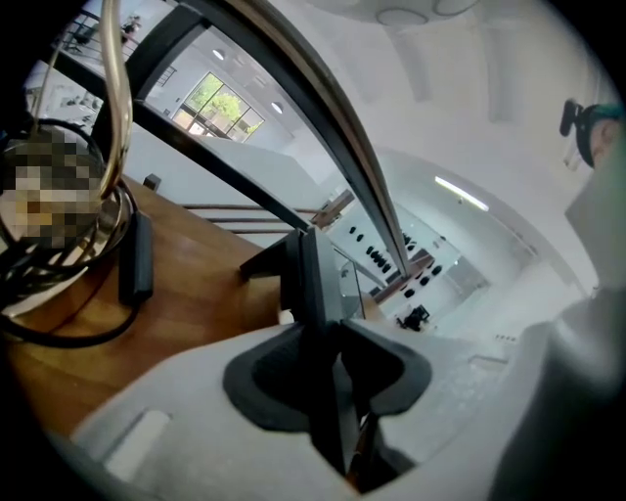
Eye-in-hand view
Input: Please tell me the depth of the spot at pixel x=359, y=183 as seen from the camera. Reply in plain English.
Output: The spot at pixel x=359, y=183 sits about 0.36 metres away.
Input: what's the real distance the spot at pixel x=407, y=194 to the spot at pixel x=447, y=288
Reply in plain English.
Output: I'd say 2.90 metres.
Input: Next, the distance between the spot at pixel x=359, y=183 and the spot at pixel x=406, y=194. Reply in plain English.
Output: That's roughly 4.26 metres.
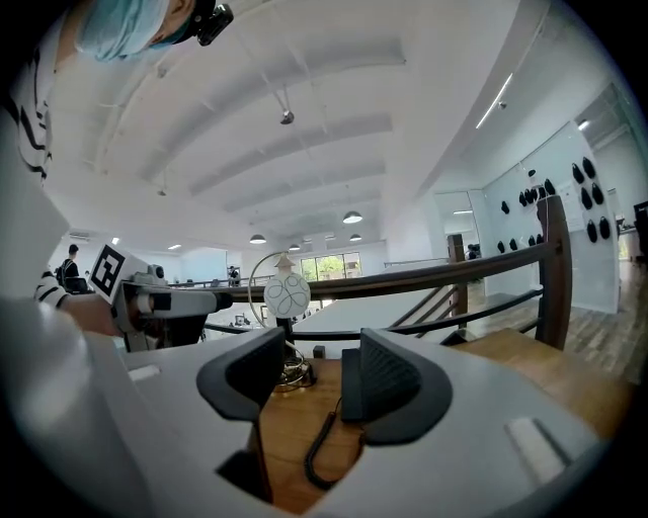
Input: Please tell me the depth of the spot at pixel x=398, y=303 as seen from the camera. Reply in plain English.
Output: The spot at pixel x=398, y=303 sits about 1.97 metres away.
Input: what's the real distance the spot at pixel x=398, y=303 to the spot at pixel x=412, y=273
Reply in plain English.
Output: I'd say 1.63 metres.
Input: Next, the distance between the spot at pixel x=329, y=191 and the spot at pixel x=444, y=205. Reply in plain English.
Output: That's roughly 3.66 metres.
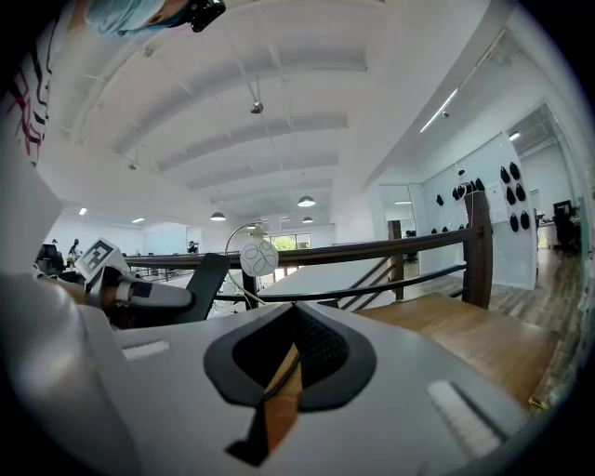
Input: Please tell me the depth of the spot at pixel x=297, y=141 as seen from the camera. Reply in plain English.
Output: The spot at pixel x=297, y=141 sits about 3.79 metres away.
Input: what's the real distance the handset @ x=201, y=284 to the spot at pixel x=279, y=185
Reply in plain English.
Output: I'd say 6.09 metres.
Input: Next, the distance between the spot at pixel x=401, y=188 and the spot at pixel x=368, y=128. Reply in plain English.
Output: That's roughly 2.36 metres.
